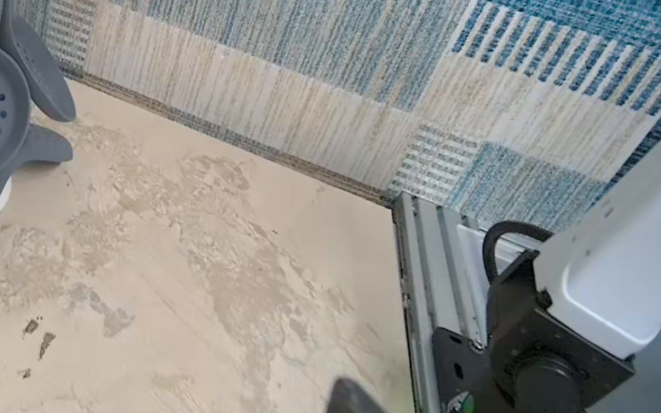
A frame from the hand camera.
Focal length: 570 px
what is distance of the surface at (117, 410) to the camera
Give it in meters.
0.428 m
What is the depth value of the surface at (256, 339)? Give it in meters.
0.536 m
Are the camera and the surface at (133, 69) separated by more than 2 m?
no
